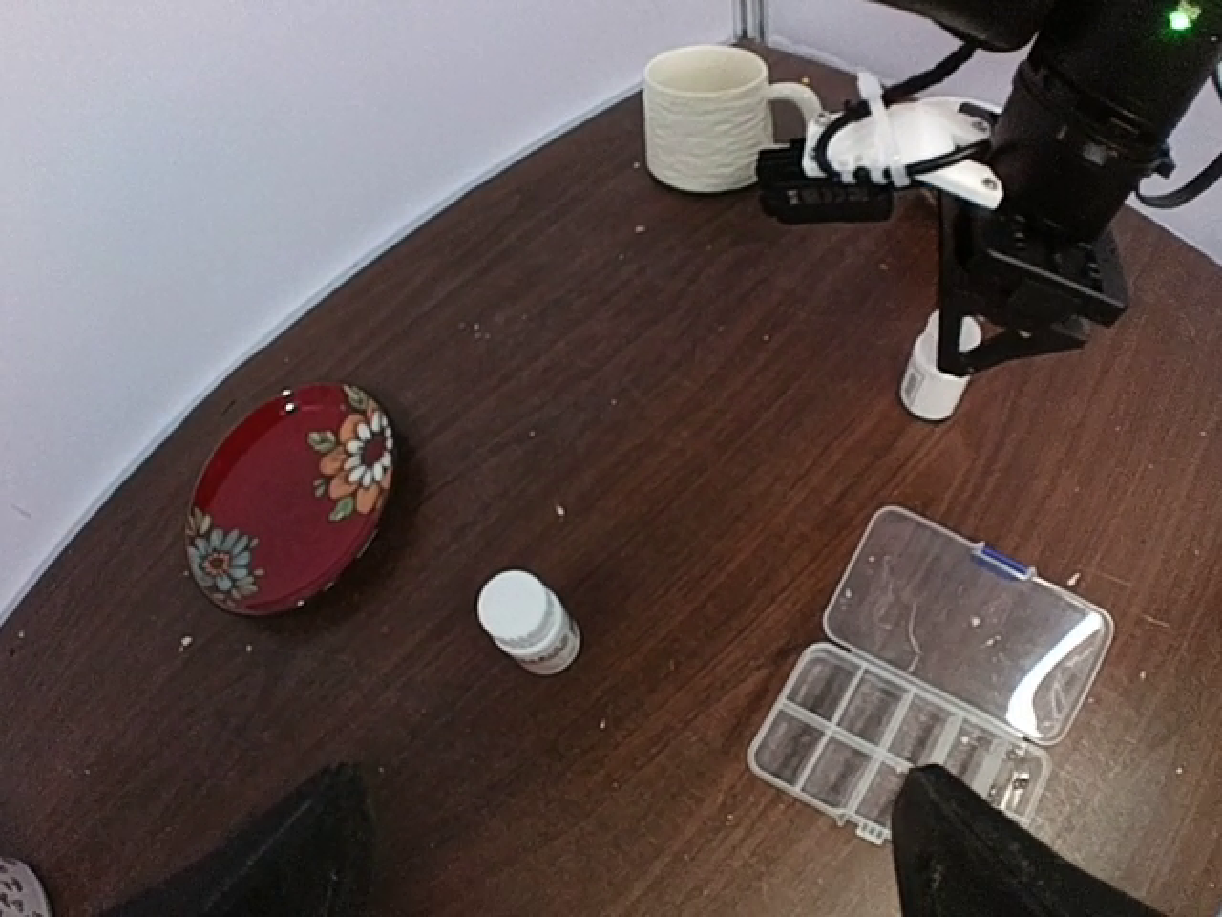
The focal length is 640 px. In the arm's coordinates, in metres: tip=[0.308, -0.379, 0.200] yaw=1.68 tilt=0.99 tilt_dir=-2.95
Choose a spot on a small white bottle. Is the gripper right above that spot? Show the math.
Small white bottle: at (524, 619)
Where the gripper would land: (691, 827)
Gap right in the image ≈ -0.061 m
Gap up in the image ≈ 0.079 m
Image right, in the arm's axes = (cos(yaw), sin(yaw)) = (cos(1.68), sin(1.68)) = (-0.109, 0.994)
Image up, in the arm's axes = (-sin(yaw), cos(yaw)) = (-0.994, -0.109)
Move = gap right * image right + gap up * image up = -0.061 * (-0.109, 0.994) + 0.079 * (-0.994, -0.109) = (-0.072, -0.069) m
Goal = tip + move = (0.308, -0.379) + (-0.072, -0.069) = (0.236, -0.448) m
Length of the move = sqrt((-0.072)^2 + (-0.069)^2) = 0.100 m
Lined up (within 0.02 m)? 0.100 >= 0.02, so no
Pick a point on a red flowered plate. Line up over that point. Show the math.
Red flowered plate: at (291, 495)
Where the gripper would land: (691, 827)
Gap right in the image ≈ -0.235 m
Gap up in the image ≈ 0.176 m
Image right, in the arm's axes = (cos(yaw), sin(yaw)) = (cos(1.68), sin(1.68)) = (-0.109, 0.994)
Image up, in the arm's axes = (-sin(yaw), cos(yaw)) = (-0.994, -0.109)
Move = gap right * image right + gap up * image up = -0.235 * (-0.109, 0.994) + 0.176 * (-0.994, -0.109) = (-0.149, -0.253) m
Goal = tip + move = (0.308, -0.379) + (-0.149, -0.253) = (0.159, -0.632) m
Length of the move = sqrt((-0.149)^2 + (-0.253)^2) = 0.294 m
Lined up before moving (within 0.02 m)? 0.294 >= 0.02, so no
